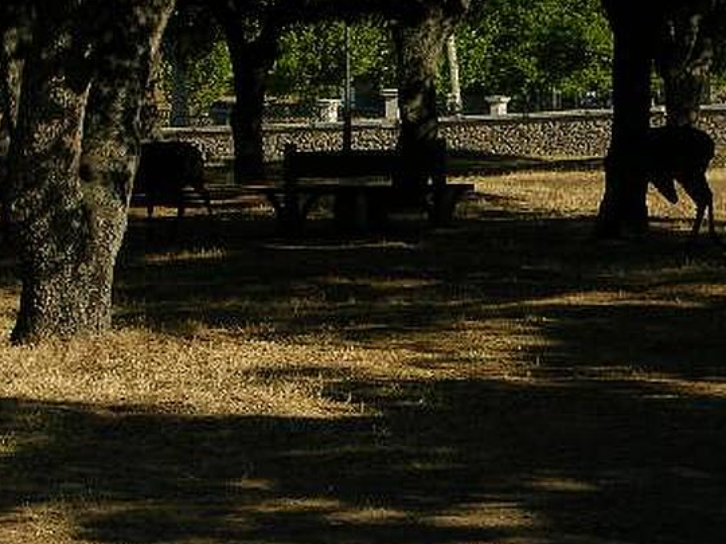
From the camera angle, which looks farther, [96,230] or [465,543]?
[96,230]

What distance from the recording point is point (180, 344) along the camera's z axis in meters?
13.2

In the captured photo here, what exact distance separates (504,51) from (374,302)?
60297 millimetres

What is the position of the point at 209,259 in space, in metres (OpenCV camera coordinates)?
(-1.69, -0.13, 20.52)

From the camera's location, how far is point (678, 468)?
8429 millimetres

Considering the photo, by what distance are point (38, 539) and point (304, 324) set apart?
7.24 m

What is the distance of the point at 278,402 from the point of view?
10545 mm

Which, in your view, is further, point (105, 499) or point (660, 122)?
point (660, 122)

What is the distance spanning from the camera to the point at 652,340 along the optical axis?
13045 millimetres

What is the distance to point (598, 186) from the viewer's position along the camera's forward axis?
114ft

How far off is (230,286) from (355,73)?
6178cm

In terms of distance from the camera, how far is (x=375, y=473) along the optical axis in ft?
27.9

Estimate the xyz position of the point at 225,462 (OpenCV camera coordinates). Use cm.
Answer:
(-65, 90, 883)

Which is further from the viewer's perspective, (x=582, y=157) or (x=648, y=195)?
(x=582, y=157)

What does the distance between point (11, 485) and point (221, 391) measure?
2.73 metres

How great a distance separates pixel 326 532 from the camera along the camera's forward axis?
24.1 feet

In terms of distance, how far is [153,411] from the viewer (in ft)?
33.9

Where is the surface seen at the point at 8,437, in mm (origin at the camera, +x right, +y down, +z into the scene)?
(-1798, 839, 9536)

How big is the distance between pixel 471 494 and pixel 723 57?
58.4 m

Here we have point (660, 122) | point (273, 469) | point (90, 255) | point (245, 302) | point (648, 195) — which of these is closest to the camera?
point (273, 469)

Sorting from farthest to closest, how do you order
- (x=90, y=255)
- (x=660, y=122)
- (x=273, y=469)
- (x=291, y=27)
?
(x=660, y=122) → (x=291, y=27) → (x=90, y=255) → (x=273, y=469)

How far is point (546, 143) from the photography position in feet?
184

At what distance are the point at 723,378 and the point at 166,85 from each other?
67839 millimetres
